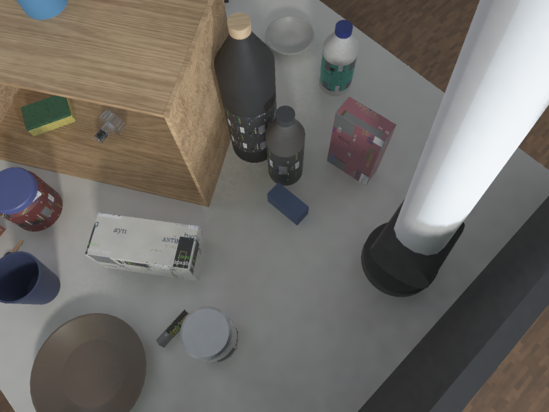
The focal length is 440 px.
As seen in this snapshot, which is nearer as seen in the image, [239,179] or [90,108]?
[239,179]

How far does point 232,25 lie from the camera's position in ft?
1.854

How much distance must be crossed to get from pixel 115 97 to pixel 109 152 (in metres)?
0.333

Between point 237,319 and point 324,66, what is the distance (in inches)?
19.10

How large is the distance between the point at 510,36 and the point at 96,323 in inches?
27.33

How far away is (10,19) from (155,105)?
0.821 ft

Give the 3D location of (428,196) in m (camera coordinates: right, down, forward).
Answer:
(0.160, -0.010, 0.461)

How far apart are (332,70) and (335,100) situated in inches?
3.10

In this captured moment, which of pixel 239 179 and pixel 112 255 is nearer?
pixel 112 255

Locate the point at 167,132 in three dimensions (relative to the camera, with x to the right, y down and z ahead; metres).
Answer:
(-0.209, -0.144, 0.863)

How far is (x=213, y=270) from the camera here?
767 mm

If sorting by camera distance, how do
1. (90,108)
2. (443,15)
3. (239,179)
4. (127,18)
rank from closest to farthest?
(127,18) → (239,179) → (90,108) → (443,15)

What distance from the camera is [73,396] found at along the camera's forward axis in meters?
0.695

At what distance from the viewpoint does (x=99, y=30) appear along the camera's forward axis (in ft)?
1.906

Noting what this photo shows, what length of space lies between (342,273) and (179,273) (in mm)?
274

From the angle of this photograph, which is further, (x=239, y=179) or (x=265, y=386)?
(x=239, y=179)

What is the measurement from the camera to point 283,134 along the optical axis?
67.8 centimetres

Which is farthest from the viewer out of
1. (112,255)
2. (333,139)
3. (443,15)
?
(443,15)

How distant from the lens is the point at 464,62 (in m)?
0.312

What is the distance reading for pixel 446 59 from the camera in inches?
66.21

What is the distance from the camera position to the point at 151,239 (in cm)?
69.8

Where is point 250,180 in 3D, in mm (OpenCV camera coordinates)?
(-44, -47, 827)

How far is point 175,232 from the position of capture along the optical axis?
70.1cm
